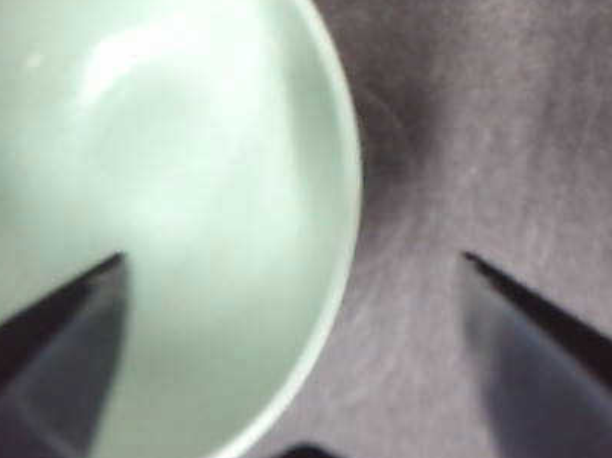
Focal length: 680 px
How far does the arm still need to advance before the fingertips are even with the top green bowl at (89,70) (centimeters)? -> 7.1 cm in the pointing direction.
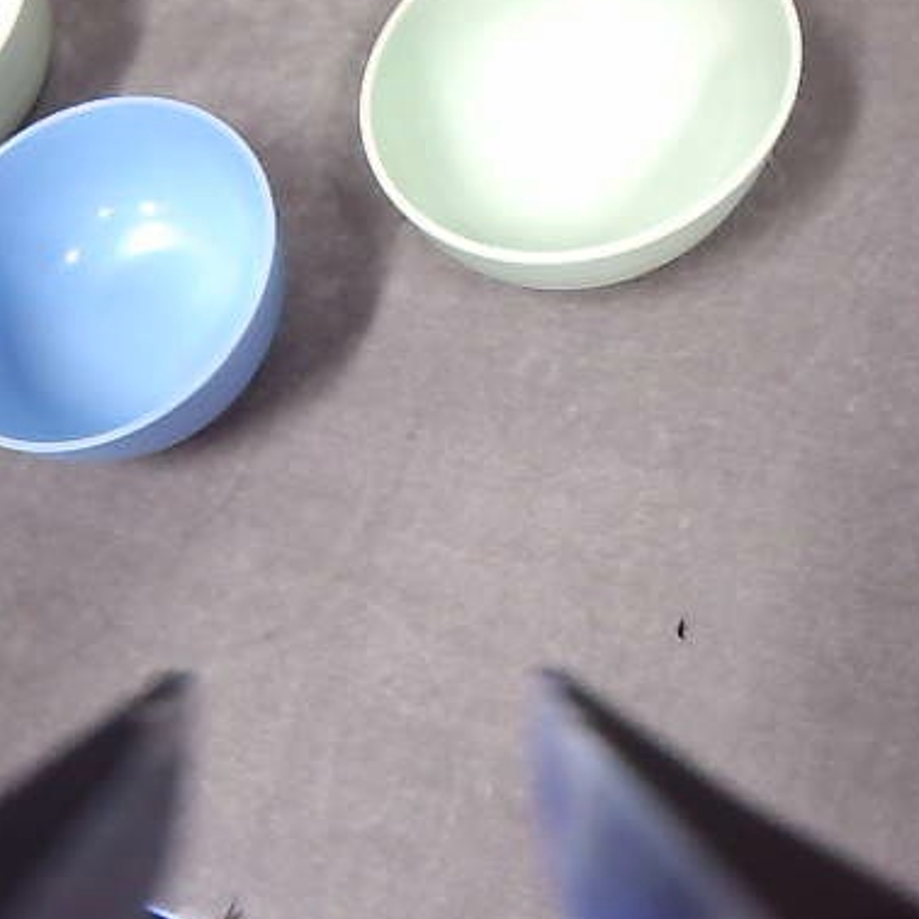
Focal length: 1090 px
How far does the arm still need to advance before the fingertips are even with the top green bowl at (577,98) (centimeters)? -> 30.6 cm in the pointing direction.
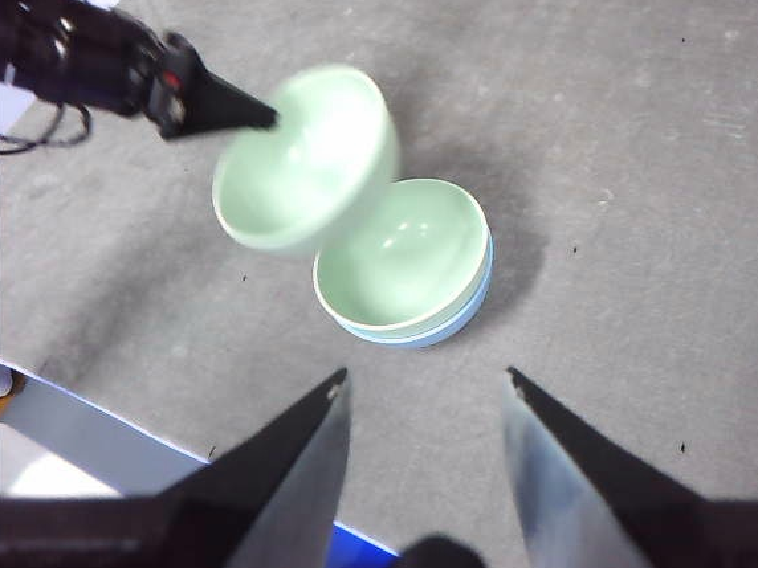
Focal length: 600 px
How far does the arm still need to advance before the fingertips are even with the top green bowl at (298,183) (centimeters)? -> 34.8 cm in the pointing direction.
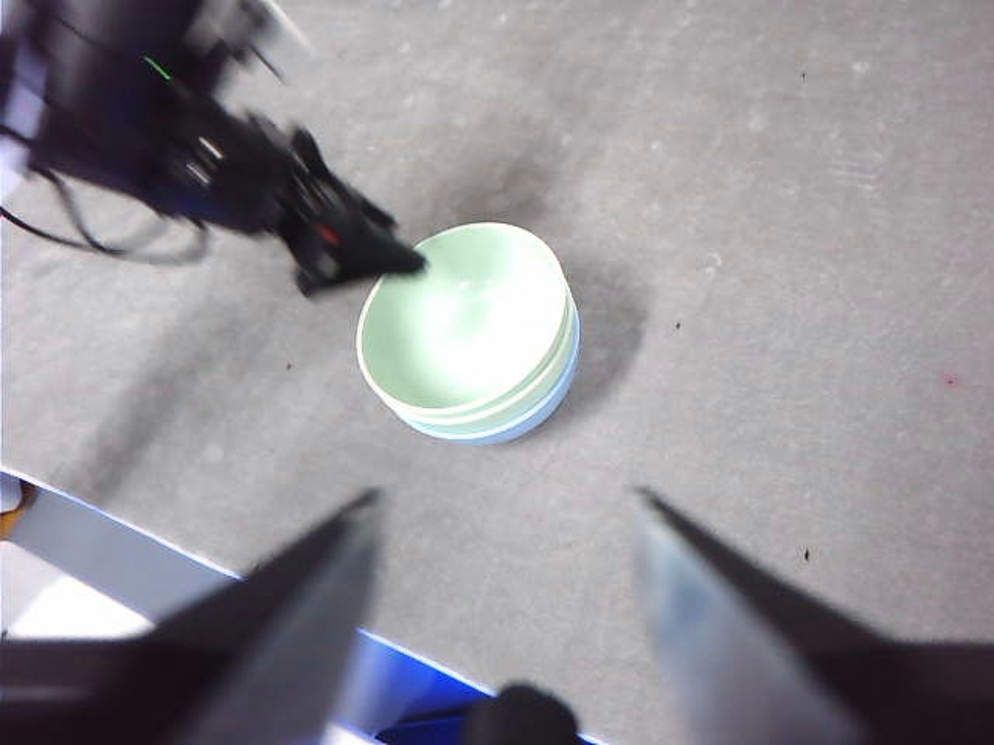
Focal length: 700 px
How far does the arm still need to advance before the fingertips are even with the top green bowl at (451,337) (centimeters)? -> 34.1 cm in the pointing direction.
